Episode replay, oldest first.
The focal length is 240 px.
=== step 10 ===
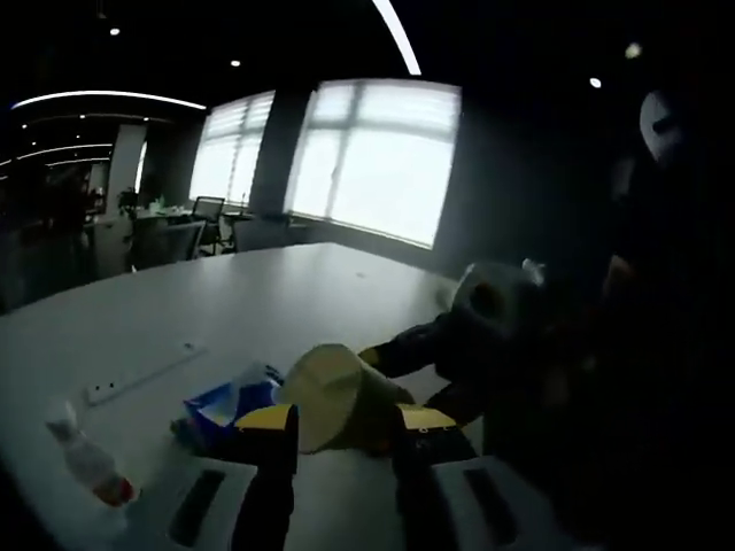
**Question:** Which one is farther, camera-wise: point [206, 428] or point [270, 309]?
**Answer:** It's point [270, 309].

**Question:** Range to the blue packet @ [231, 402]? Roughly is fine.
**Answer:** The blue packet @ [231, 402] sits about 27 centimetres away.

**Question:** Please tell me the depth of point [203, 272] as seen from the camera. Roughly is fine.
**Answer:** Maybe 75 centimetres.

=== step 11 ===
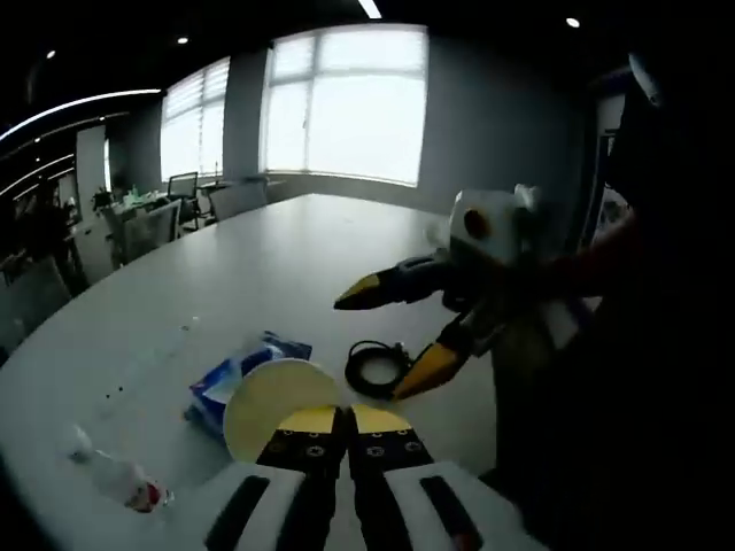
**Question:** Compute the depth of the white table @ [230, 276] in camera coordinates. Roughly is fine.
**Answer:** Approximately 60 centimetres.

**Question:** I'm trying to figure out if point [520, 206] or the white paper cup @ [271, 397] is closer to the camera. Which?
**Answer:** That would be the white paper cup @ [271, 397].

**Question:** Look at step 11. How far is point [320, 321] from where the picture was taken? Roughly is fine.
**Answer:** The depth is 48 centimetres.

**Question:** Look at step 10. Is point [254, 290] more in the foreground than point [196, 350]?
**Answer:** No

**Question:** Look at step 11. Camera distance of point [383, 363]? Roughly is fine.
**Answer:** Around 40 centimetres.

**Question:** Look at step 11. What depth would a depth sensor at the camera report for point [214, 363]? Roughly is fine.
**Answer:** It's 36 centimetres away.

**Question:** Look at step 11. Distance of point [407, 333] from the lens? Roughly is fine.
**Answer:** The camera is 47 centimetres from point [407, 333].

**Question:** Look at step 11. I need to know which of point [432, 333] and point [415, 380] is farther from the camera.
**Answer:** Point [432, 333] is deeper.

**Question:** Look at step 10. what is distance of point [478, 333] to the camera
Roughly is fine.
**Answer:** I'd estimate 18 centimetres.

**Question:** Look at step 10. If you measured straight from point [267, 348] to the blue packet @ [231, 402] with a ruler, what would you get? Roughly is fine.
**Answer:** It comes to 21 centimetres.

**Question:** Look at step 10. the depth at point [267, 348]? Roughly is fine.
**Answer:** It's 47 centimetres away.

